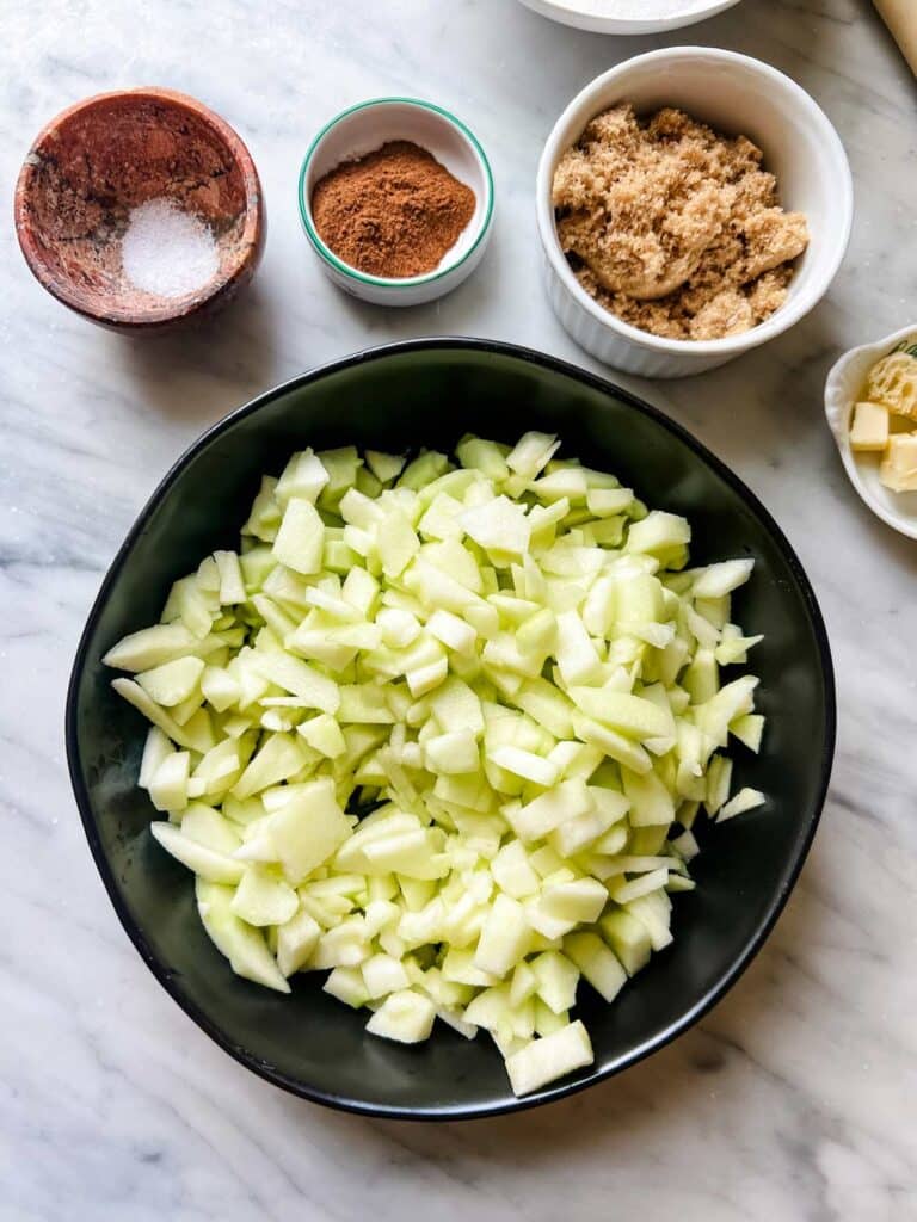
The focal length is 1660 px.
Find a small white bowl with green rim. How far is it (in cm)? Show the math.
Position in the image: (443, 147)
Edge pixels: (382, 98), (423, 301)
Apparent size = sqrt((423 - 382)^2 + (301 - 98)^2) = 207 px
Real size: about 6.6 cm
Depth = focal length * real size / apparent size = 1660 * 6.6 / 207 = 52.9 cm
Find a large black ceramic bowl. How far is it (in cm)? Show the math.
Position in the image: (435, 419)
Edge pixels: (330, 1104), (574, 370)
Apparent size = sqrt((574 - 330)^2 + (1104 - 370)^2) = 773 px
Real size: about 23.5 cm
Depth = focal length * real size / apparent size = 1660 * 23.5 / 773 = 50.5 cm
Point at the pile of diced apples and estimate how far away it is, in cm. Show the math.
Position in the image: (443, 735)
Edge pixels: (418, 1038), (472, 438)
Apparent size = sqrt((472 - 418)^2 + (1038 - 438)^2) = 602 px
Real size: about 18.3 cm
Depth = focal length * real size / apparent size = 1660 * 18.3 / 602 = 50.5 cm
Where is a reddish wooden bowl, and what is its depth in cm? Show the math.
Position in the image: (122, 179)
Edge pixels: (17, 233), (257, 171)
Apparent size = sqrt((257 - 17)^2 + (233 - 171)^2) = 248 px
Real size: about 7.8 cm
Depth = focal length * real size / apparent size = 1660 * 7.8 / 248 = 52.2 cm
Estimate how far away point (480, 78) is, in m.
0.553
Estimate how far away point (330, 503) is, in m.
0.524
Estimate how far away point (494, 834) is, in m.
0.501
